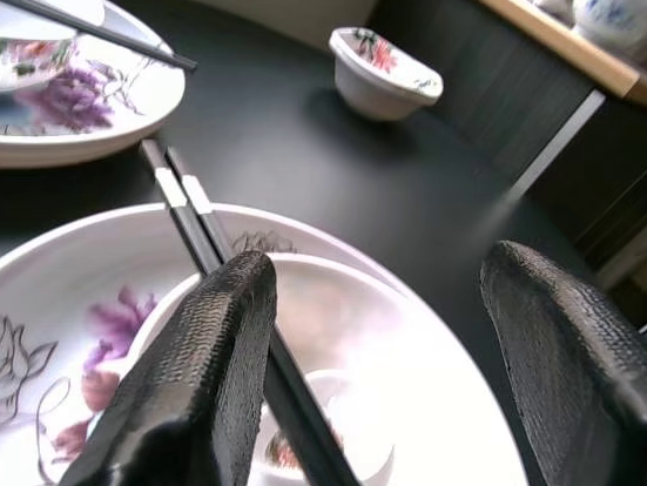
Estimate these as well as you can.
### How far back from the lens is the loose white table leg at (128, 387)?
I can't see the loose white table leg here.

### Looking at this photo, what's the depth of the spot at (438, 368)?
21.0 centimetres

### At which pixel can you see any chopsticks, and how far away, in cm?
(217, 250), 16.8 centimetres

